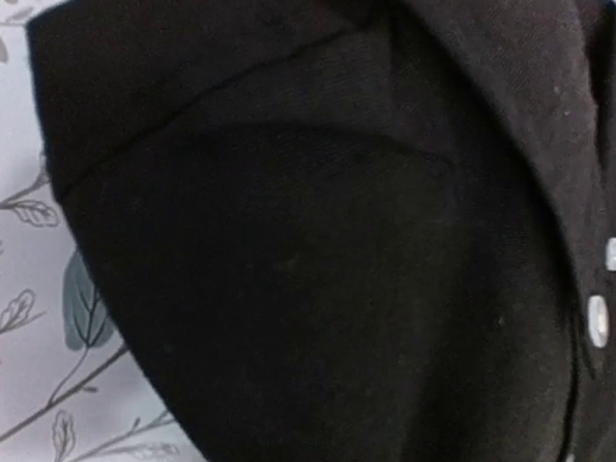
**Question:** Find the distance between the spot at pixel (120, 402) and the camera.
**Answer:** 108 millimetres

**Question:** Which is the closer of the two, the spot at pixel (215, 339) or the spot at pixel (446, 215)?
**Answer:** the spot at pixel (215, 339)

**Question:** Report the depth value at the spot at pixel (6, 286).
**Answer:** 94 millimetres

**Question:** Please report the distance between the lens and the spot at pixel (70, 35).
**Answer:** 85 millimetres

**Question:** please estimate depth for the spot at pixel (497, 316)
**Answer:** 113 millimetres

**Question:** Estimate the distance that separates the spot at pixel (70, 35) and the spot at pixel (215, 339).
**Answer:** 69 millimetres

